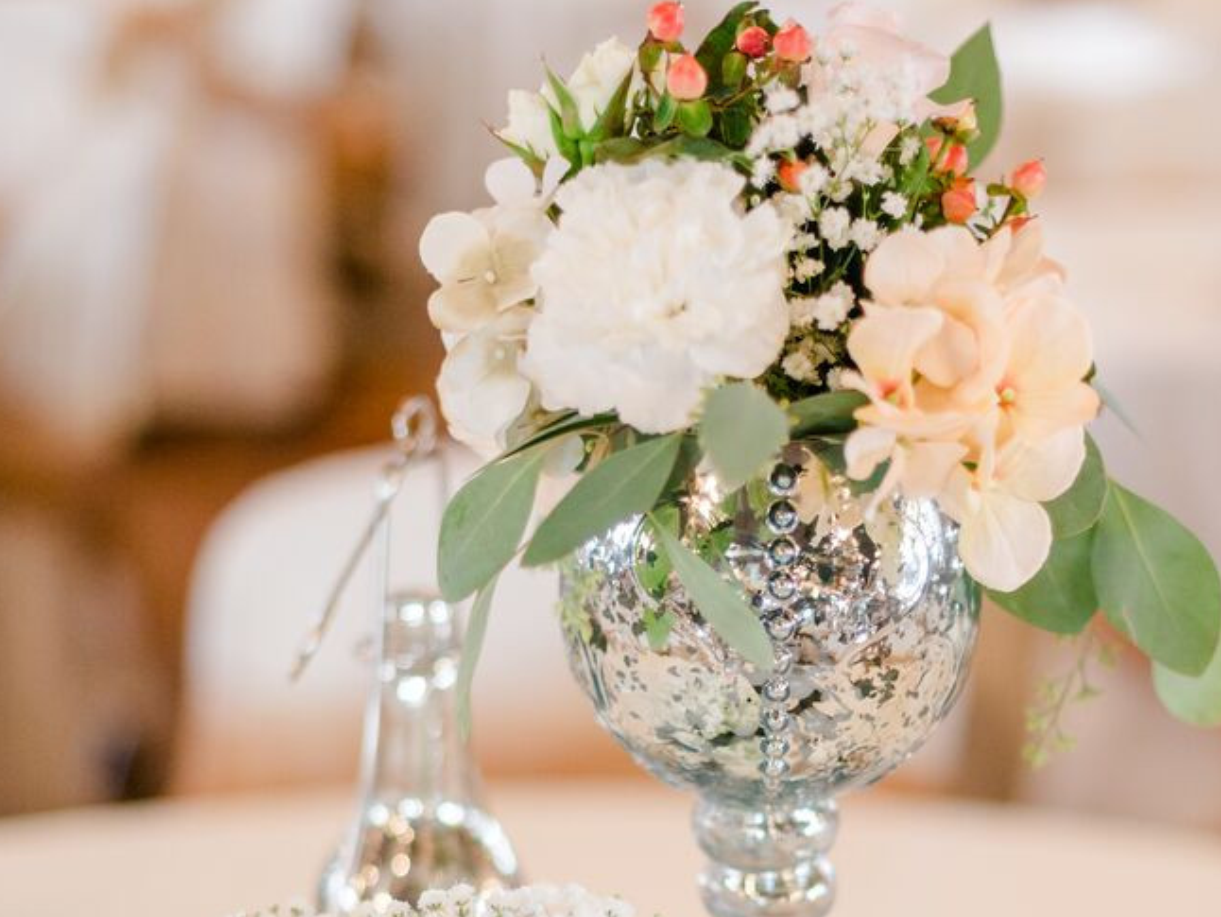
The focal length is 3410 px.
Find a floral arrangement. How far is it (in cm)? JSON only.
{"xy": [792, 329], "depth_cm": 88.4}
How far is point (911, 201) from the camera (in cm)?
87.8
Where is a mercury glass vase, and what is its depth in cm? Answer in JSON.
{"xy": [775, 749], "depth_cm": 95.0}
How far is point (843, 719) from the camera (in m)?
0.946
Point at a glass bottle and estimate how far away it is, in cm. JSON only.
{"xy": [411, 812], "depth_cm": 111.8}
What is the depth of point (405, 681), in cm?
110.6
